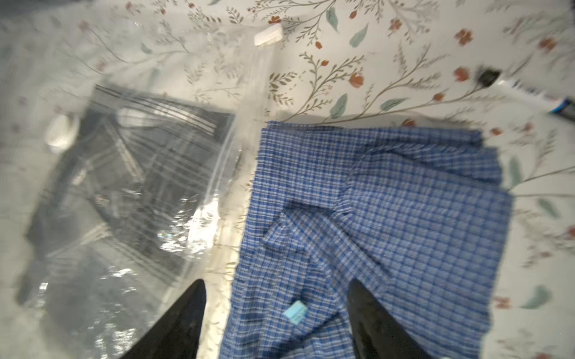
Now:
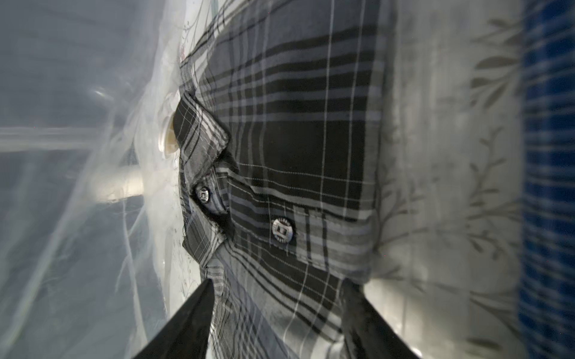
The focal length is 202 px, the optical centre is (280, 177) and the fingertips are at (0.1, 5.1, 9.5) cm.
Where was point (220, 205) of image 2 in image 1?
[116, 213]
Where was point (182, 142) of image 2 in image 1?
[88, 154]
